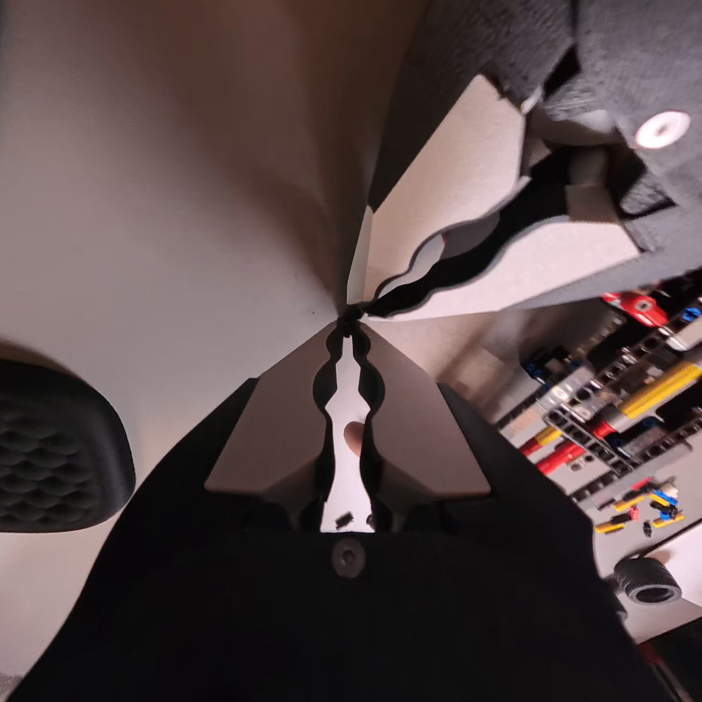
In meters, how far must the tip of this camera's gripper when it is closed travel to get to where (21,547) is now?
0.319

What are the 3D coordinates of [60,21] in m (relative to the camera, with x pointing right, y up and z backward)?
(-0.105, 0.119, -0.106)

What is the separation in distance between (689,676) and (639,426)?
65.66 inches

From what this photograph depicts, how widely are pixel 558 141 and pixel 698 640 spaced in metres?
1.618

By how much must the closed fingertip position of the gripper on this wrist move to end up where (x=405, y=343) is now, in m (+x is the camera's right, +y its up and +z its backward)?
(0.032, -0.010, -0.020)

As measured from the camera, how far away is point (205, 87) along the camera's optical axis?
0.383ft

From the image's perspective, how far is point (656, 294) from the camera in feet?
0.428

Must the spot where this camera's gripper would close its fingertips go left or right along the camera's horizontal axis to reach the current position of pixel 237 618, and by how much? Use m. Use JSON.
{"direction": "left", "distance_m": 0.017}

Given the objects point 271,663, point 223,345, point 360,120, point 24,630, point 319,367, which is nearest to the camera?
point 271,663

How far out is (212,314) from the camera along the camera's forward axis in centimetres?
15.8

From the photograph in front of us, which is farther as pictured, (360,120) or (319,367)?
(360,120)

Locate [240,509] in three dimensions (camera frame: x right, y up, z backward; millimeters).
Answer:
(-23, -32, -60)

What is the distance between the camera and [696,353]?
0.411 feet

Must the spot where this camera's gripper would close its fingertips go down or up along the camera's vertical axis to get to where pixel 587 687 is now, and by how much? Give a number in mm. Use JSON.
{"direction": "down", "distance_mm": 57}

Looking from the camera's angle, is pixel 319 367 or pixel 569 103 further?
pixel 319 367

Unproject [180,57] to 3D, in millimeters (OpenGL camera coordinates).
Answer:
(-65, 112, -113)

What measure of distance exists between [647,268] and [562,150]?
43 mm

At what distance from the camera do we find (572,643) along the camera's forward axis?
4.1 centimetres

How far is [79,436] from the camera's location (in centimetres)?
16.8

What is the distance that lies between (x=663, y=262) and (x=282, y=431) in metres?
0.112

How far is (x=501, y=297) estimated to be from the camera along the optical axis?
0.105m

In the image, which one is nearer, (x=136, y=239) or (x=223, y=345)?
(x=136, y=239)

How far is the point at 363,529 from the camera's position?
0.810ft

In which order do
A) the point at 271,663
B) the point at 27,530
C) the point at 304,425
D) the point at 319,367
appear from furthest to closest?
1. the point at 27,530
2. the point at 319,367
3. the point at 304,425
4. the point at 271,663

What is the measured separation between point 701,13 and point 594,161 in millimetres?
43

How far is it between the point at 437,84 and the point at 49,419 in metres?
0.226

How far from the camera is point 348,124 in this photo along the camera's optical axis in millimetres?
125
